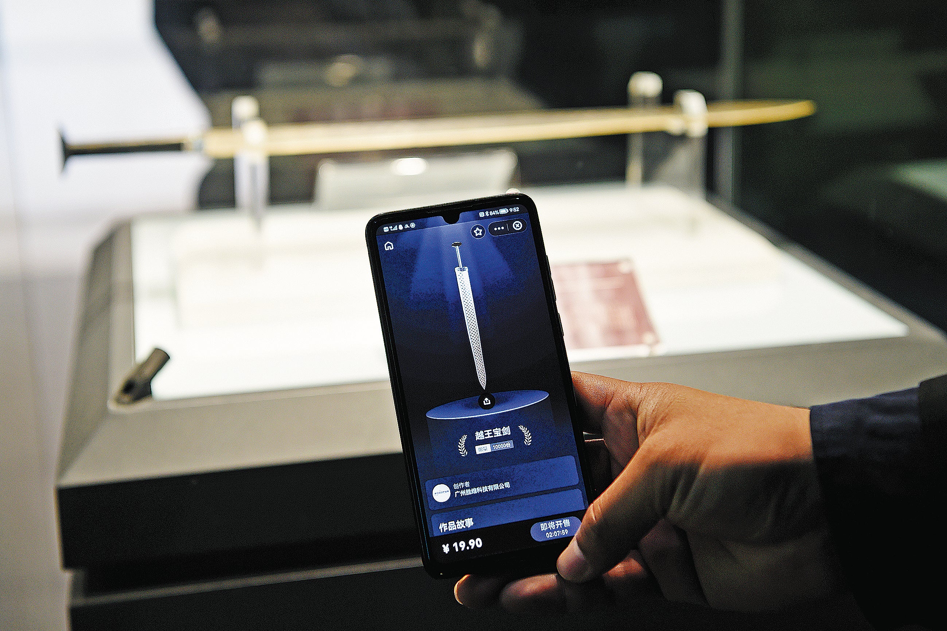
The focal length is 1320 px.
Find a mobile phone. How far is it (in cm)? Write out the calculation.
Location: (479, 384)
Edge pixels: (451, 205), (510, 568)
Size in the image = sqrt((510 - 451)^2 + (568 - 205)^2) = 368 px
Actual size ≈ 15.4 cm
Depth = focal length * actual size / size in the image = 1320 * 15.4 / 368 = 55.2 cm
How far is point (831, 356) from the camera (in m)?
0.703
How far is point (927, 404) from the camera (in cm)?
51.7
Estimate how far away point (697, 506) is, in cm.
53.4
